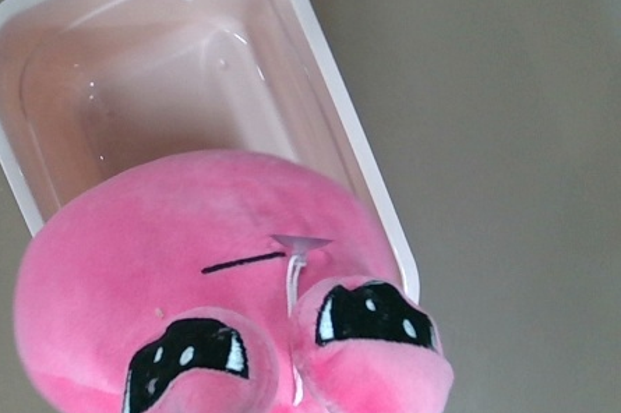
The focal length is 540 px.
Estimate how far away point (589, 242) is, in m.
0.517
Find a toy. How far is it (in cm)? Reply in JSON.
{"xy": [212, 292], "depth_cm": 19.6}
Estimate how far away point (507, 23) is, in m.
0.501
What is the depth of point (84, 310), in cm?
20.6
